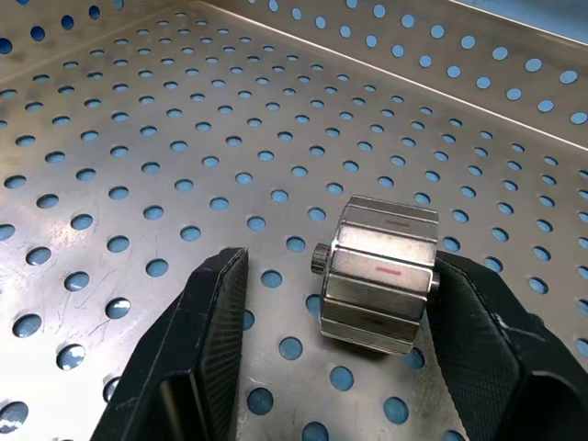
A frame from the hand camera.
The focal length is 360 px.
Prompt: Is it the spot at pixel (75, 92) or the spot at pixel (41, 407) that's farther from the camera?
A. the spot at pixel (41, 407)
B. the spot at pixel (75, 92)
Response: B.

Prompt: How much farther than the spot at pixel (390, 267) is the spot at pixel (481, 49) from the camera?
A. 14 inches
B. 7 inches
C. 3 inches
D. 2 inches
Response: C.

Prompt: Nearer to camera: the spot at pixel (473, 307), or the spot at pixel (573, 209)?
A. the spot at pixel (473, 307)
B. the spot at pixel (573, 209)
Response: A.

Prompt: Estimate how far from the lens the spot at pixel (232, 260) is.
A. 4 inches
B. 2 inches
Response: A.

